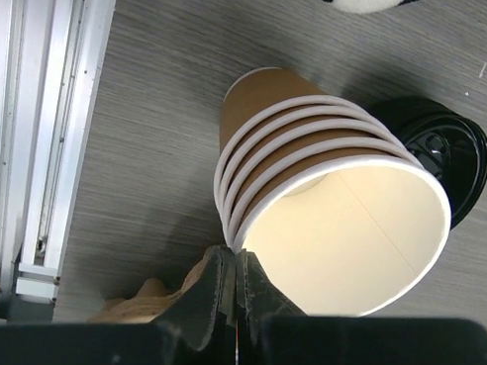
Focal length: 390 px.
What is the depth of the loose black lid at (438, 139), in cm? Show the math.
Real size ≈ 8.4 cm
Edge pixels: (408, 96), (479, 196)
Size in the image = √((479 − 408)² + (196 − 96)²) = 123 px
Depth = focal length × real size ÷ size in the image = 390 × 8.4 ÷ 123 = 26.6 cm
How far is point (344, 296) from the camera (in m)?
0.18
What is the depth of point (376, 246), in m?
0.18
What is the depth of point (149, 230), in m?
0.31
